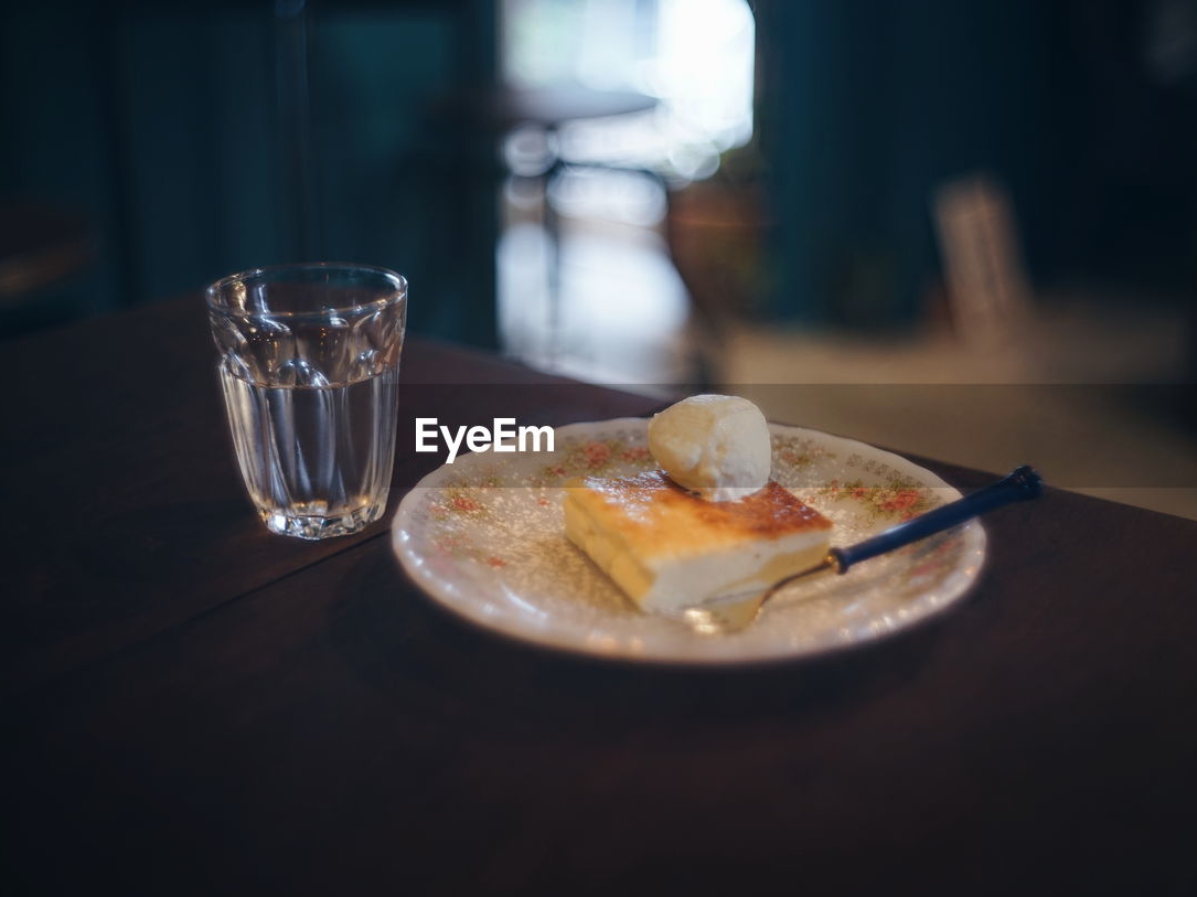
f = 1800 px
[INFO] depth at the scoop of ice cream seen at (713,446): 57.4 cm
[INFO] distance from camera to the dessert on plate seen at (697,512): 56.1 cm
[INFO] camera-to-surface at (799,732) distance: 50.2 cm
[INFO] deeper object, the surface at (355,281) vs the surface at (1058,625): The surface at (355,281)
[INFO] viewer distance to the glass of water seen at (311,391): 60.2 cm
